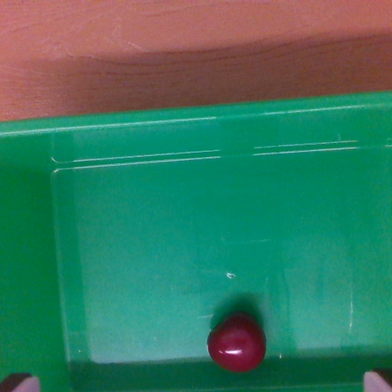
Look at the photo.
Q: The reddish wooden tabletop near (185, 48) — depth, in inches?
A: 18.6 in
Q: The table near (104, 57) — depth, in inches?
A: 18.8 in
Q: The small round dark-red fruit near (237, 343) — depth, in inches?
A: 17.4 in
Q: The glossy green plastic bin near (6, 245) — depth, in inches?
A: 16.1 in
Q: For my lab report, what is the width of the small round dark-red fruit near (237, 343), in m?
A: 0.054 m
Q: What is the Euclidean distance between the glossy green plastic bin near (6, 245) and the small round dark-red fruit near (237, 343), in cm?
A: 21.3 cm
